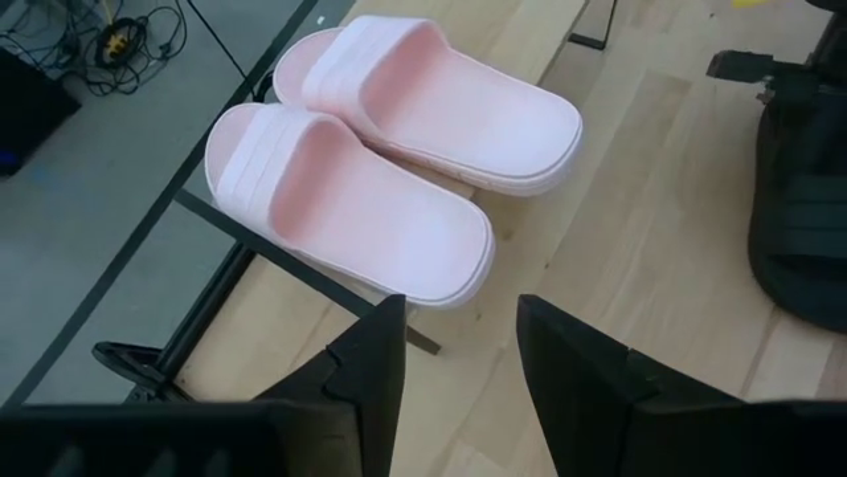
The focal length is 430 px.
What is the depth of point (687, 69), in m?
0.469
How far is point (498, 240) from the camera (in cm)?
44.8
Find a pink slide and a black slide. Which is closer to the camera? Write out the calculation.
Pink slide: at (437, 110), depth ≈ 30.0 cm
Black slide: at (798, 223), depth ≈ 37.2 cm
Comparison: 30.0 < 37.2
Closer to the camera: pink slide
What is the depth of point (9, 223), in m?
1.813
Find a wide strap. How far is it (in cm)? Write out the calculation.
Position in the image: (266, 150)
Edge pixels: (243, 223), (283, 107)
Size in the image = √((283 - 243)² + (223 - 107)²) = 123 px
Actual size ≈ 8.6 cm
Depth = focal length · actual size / size in the image = 430 · 8.6 / 123 = 30.1 cm
